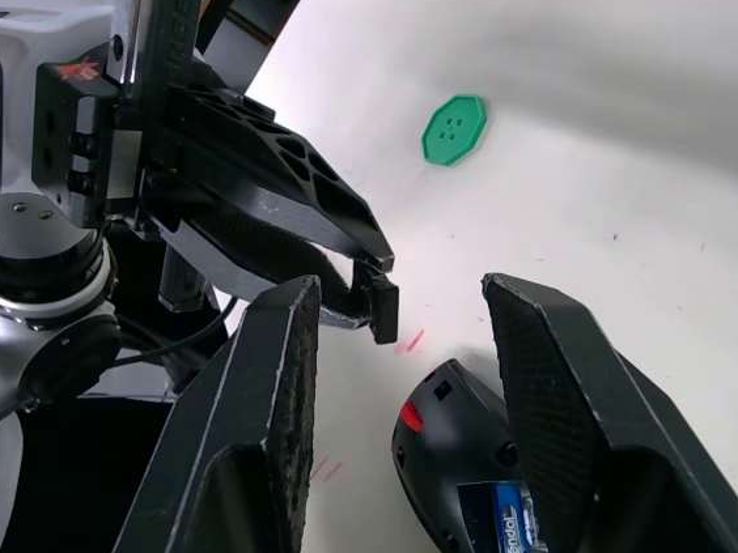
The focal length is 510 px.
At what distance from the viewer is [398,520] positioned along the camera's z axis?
24.4cm

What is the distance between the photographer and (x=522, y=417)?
0.270ft

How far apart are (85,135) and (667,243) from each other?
0.197 meters

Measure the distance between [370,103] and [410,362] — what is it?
209mm

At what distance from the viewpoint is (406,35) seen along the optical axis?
1.230 feet

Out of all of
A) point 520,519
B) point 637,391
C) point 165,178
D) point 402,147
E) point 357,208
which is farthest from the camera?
point 402,147

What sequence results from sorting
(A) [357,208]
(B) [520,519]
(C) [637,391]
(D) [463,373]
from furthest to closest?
1. (D) [463,373]
2. (B) [520,519]
3. (A) [357,208]
4. (C) [637,391]

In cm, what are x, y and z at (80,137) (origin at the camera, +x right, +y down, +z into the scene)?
(-7.2, -3.4, 12.2)

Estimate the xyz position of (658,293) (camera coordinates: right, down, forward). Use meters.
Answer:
(0.107, 0.006, 0.191)

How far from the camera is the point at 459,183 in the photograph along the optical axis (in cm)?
28.4

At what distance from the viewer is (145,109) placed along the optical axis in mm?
125

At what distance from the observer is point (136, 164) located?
131 millimetres

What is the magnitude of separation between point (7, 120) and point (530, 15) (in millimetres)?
267

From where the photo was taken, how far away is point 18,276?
10.06 inches

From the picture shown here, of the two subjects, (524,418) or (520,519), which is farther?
(520,519)

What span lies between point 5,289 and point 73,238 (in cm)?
4.8

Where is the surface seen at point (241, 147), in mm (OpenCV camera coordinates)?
(-30, -30, 116)

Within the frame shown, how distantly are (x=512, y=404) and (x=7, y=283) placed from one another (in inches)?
10.64

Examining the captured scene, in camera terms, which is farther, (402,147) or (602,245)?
(402,147)

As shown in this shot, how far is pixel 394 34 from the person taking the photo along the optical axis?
1.275 feet

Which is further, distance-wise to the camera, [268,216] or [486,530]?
[486,530]

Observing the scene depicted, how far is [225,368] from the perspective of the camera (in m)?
0.067
